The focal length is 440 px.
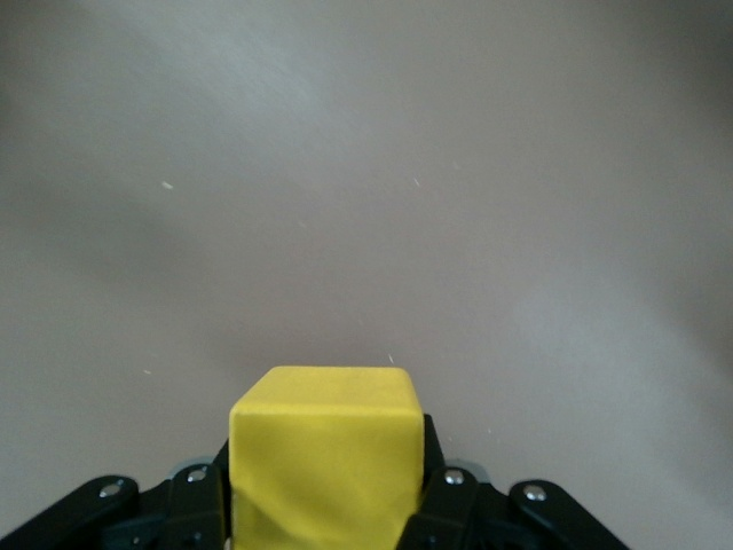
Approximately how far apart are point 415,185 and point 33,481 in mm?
386

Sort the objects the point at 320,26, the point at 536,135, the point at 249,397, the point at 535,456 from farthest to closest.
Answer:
the point at 535,456, the point at 536,135, the point at 320,26, the point at 249,397

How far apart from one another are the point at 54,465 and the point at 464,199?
0.392 m

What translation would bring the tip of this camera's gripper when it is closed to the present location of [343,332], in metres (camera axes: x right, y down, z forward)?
(-0.011, -0.014, 0.196)

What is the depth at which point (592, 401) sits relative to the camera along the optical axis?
38.8cm

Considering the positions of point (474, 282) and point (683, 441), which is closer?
point (474, 282)

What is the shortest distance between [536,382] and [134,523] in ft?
1.125

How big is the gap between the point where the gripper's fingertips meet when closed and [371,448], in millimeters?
59

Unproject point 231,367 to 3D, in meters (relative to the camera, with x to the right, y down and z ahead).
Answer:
(-0.110, 0.073, 0.355)

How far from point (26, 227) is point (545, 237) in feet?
1.324

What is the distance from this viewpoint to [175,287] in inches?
13.50

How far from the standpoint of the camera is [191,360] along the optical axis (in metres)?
0.351

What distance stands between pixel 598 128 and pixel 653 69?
0.217 feet

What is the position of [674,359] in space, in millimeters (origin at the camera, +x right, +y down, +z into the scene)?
(271, 73, 391)

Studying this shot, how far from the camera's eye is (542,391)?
382 millimetres

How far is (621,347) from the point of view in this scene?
385 millimetres

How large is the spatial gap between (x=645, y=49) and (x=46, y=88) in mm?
462

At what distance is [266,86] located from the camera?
1.088 feet

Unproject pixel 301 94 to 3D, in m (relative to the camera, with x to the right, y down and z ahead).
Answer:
(-0.051, -0.138, 0.335)

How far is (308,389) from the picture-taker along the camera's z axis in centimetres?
12.7

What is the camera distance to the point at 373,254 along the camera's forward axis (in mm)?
354

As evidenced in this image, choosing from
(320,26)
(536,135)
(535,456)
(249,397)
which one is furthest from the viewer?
(535,456)

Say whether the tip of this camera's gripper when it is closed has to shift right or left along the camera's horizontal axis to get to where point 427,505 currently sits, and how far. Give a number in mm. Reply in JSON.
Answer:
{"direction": "right", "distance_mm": 24}

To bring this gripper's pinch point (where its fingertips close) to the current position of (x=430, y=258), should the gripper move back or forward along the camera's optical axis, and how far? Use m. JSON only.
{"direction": "forward", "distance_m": 0.195}

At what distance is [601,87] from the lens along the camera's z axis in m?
0.356

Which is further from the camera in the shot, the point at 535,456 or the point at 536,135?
the point at 535,456

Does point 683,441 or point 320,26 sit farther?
point 683,441
